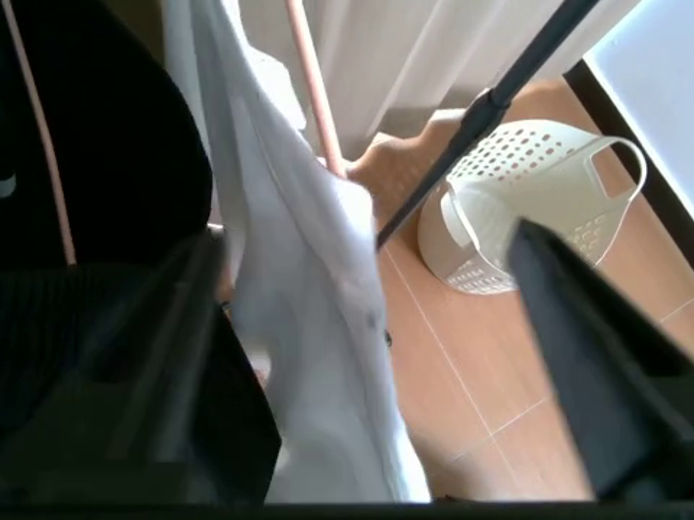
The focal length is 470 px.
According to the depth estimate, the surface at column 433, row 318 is 1.26 meters from the camera.
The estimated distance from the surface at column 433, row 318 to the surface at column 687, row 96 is 0.84 meters.
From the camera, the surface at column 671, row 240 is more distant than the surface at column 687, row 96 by 0.21 meters.
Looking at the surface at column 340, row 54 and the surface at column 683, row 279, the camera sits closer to the surface at column 340, row 54.
